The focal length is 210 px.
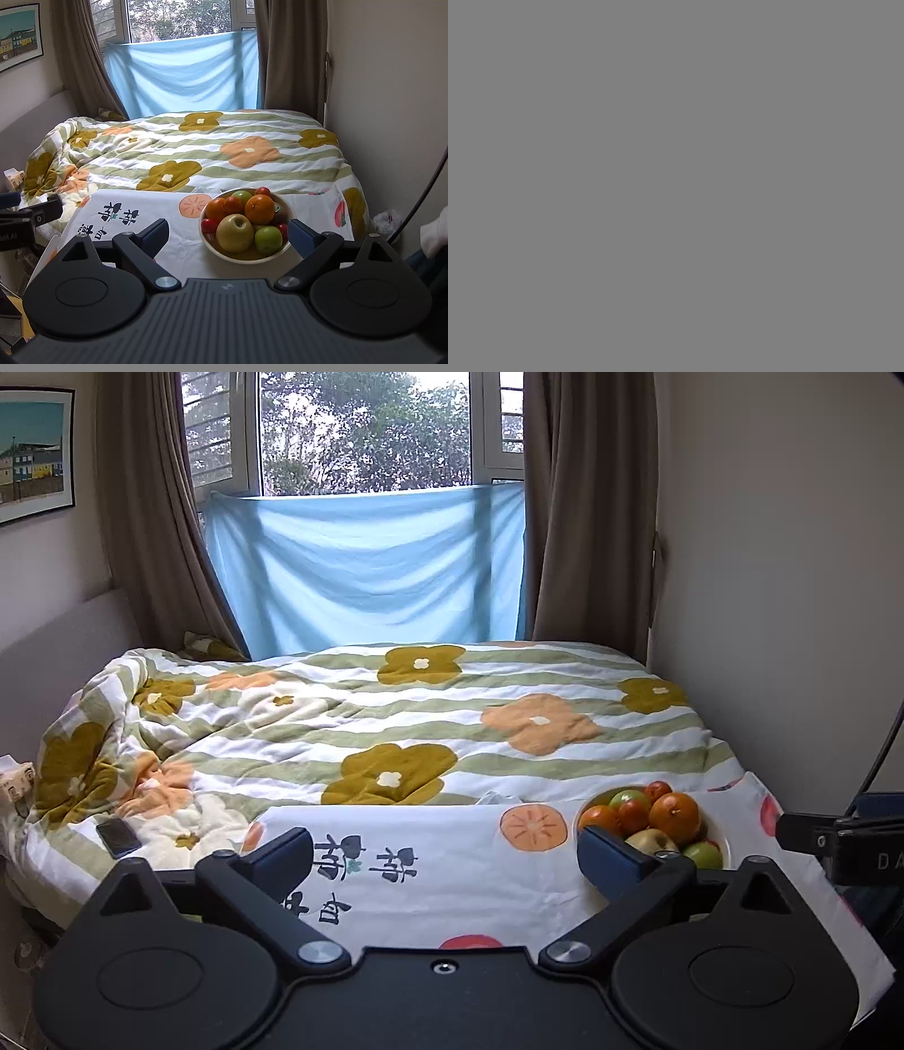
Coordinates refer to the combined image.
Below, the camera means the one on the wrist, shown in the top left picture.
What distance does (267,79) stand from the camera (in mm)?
1417

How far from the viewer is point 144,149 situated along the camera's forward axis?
3.727ft

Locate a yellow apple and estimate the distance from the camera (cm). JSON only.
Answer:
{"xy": [234, 232], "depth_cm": 36.2}

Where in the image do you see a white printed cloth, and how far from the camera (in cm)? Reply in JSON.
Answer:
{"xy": [179, 246], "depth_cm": 41.0}

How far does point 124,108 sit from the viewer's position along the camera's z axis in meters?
1.706

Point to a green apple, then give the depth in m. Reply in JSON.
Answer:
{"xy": [268, 239], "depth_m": 0.357}

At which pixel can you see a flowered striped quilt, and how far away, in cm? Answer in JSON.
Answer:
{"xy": [210, 149], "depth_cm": 106.6}

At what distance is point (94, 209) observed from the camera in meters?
0.502

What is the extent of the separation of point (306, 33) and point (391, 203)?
4.003 feet

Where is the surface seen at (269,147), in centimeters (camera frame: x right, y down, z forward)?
(21.8, -12.4, 104.2)

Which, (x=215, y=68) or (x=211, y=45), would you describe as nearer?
(x=211, y=45)

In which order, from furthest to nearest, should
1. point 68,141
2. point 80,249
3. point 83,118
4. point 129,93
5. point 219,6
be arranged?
point 129,93 > point 83,118 > point 219,6 > point 68,141 > point 80,249

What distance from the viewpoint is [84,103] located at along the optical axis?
1541mm

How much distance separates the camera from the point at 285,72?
1357 mm

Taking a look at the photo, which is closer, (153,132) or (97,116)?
(153,132)

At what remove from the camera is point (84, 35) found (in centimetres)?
113.1

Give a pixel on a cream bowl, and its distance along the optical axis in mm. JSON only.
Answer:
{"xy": [215, 249], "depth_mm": 374}

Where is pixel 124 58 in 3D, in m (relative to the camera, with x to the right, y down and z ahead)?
(-0.877, -0.971, 1.450)

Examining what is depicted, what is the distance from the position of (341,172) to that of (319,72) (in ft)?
2.941

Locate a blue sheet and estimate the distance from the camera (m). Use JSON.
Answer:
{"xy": [182, 76], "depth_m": 1.567}

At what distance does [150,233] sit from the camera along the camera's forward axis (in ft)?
0.337

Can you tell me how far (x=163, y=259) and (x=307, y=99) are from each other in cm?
151.9

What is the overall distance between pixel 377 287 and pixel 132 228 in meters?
0.498
